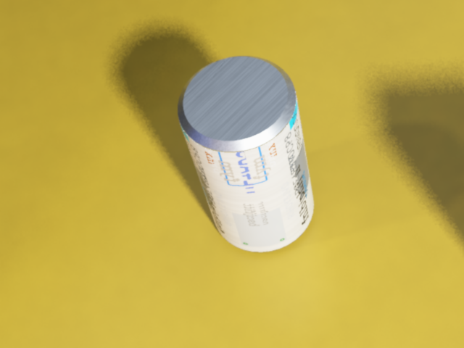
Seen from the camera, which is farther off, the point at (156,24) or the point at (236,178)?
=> The point at (156,24)
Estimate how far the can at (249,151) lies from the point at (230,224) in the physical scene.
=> 8.5 cm
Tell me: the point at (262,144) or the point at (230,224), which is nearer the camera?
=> The point at (262,144)
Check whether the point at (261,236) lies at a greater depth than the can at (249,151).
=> Yes
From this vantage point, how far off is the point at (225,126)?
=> 48.9 cm
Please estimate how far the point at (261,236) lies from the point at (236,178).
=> 6.7 cm
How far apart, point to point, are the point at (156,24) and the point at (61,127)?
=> 11.2 cm
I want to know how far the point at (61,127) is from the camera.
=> 66.5 cm
